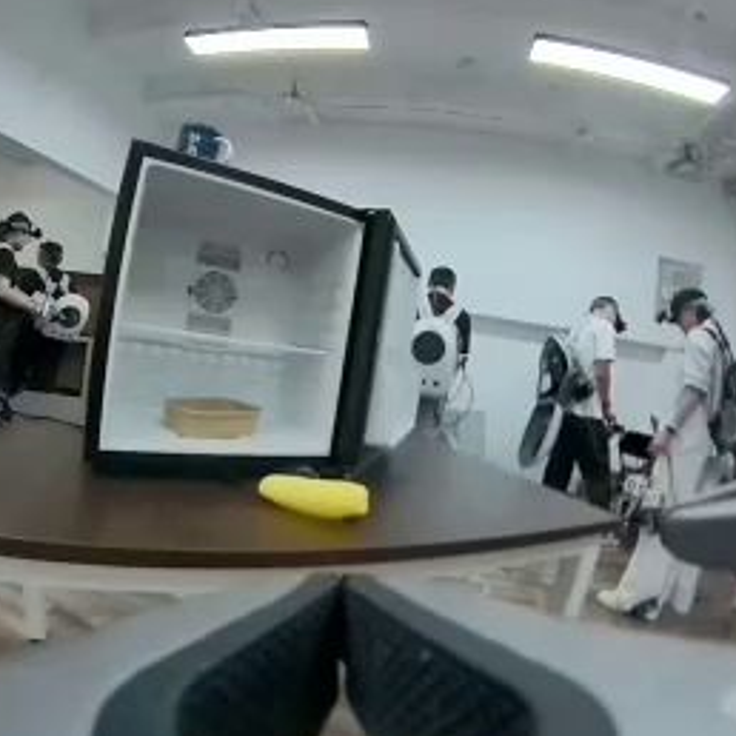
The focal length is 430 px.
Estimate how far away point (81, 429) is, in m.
0.798
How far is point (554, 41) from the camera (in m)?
1.959
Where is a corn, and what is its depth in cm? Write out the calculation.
Pixel: (320, 492)
Opposite edges: (260, 491), (370, 504)
Size in the image = sqrt((370 - 260)**2 + (504 - 491)**2) = 111 px
Actual size ~ 16.3 cm
Depth = focal length * actual size / size in the image = 430 * 16.3 / 111 = 63.1 cm
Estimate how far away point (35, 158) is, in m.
2.938
